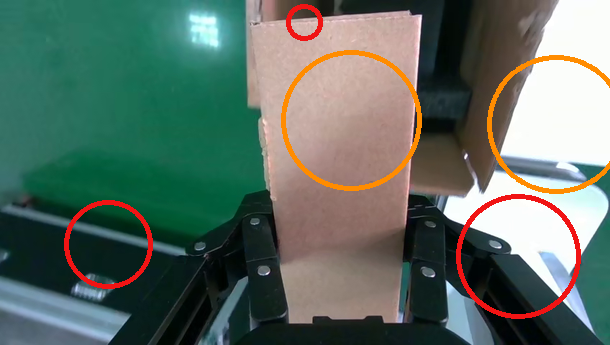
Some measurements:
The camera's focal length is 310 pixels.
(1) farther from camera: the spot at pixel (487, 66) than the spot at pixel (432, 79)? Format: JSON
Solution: {"answer": false}
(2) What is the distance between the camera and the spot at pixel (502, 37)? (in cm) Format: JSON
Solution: {"answer_cm": 36.1}
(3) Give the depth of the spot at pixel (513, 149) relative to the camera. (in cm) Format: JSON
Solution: {"answer_cm": 47.9}
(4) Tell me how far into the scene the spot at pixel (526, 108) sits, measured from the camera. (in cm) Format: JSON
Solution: {"answer_cm": 44.9}
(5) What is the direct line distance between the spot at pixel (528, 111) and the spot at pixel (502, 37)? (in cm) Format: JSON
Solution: {"answer_cm": 14.6}
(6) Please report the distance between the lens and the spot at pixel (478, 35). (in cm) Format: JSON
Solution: {"answer_cm": 44.6}
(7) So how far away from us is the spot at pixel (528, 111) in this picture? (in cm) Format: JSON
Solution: {"answer_cm": 45.0}
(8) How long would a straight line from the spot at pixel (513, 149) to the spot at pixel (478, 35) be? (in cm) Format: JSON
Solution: {"answer_cm": 17.9}
